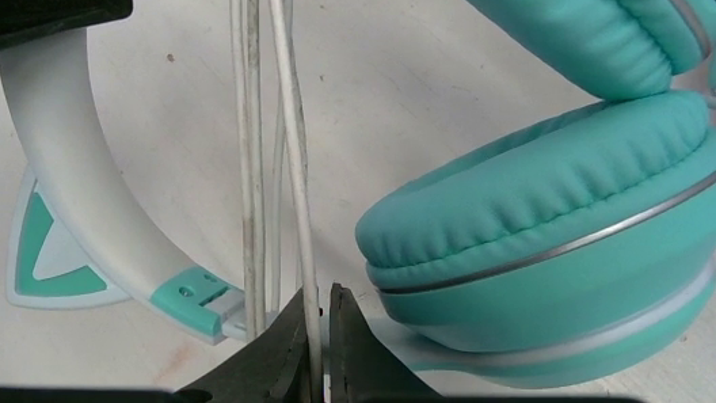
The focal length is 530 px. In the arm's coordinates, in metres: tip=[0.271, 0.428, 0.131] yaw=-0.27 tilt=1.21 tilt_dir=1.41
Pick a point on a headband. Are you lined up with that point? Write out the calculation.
Headband: at (76, 140)
Spot straight below the gripper: (398, 347)
Error right in the image ≈ -0.071 m
Error up in the image ≈ 0.048 m
Image right, in the arm's axes = (cos(yaw), sin(yaw)) = (cos(-0.27), sin(-0.27)) = (0.964, -0.267)
Image up, in the arm's axes = (-sin(yaw), cos(yaw)) = (0.267, 0.964)
Move = error right × image right + error up × image up = -0.071 × (0.964, -0.267) + 0.048 × (0.267, 0.964) = (-0.056, 0.065) m
Target = tip + move = (0.271, 0.428) + (-0.056, 0.065) = (0.215, 0.493) m
Distance to move = √((-0.056)² + 0.065²) = 0.086 m
Lined up (within 0.02 m)? 0.086 ≥ 0.02, so no
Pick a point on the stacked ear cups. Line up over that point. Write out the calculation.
Stacked ear cups: at (551, 221)
Spot straight below the gripper: (398, 347)
Error right in the image ≈ 0.058 m
Error up in the image ≈ 0.007 m
Image right, in the arm's axes = (cos(yaw), sin(yaw)) = (cos(-0.27), sin(-0.27)) = (0.964, -0.267)
Image up, in the arm's axes = (-sin(yaw), cos(yaw)) = (0.267, 0.964)
Move = error right × image right + error up × image up = 0.058 × (0.964, -0.267) + 0.007 × (0.267, 0.964) = (0.058, -0.009) m
Target = tip + move = (0.271, 0.428) + (0.058, -0.009) = (0.329, 0.419) m
Distance to move = √(0.058² + (-0.009)²) = 0.059 m
Lined up to begin with (within 0.02 m)? 0.059 ≥ 0.02, so no
